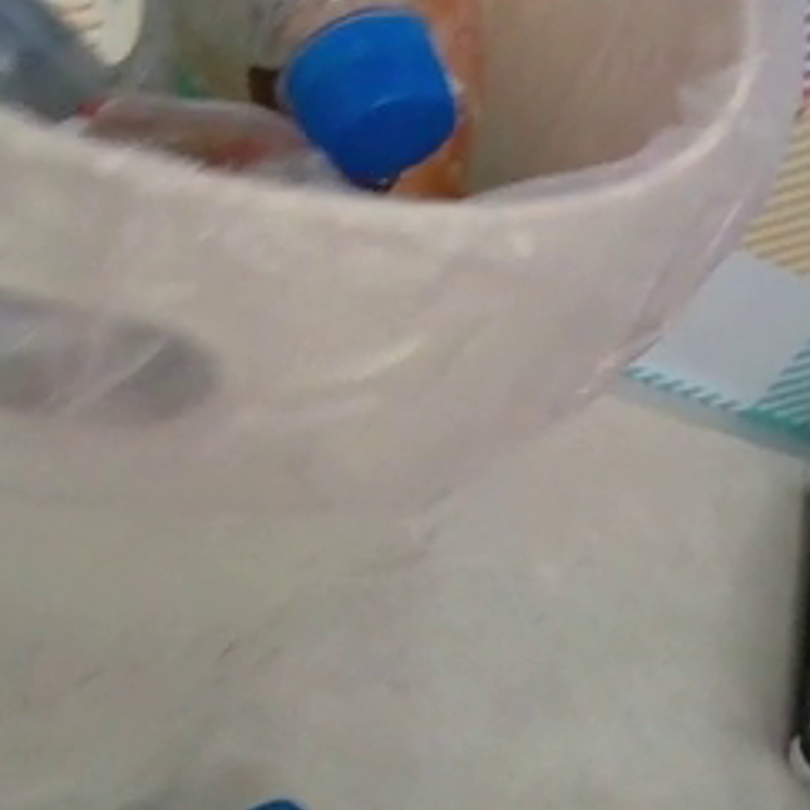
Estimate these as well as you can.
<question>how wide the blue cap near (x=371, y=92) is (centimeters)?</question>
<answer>3.0</answer>
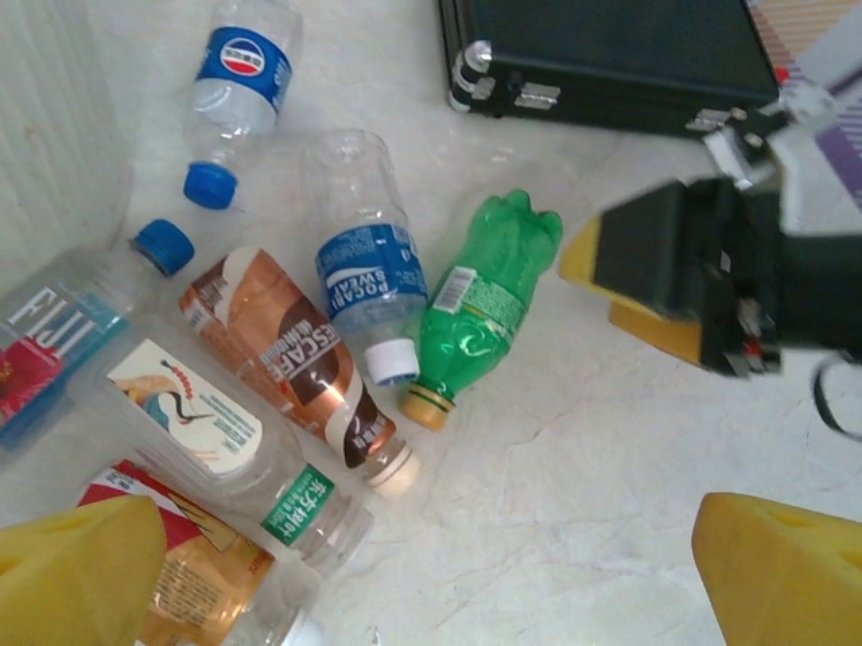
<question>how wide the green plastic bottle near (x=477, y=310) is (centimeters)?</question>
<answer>5.5</answer>
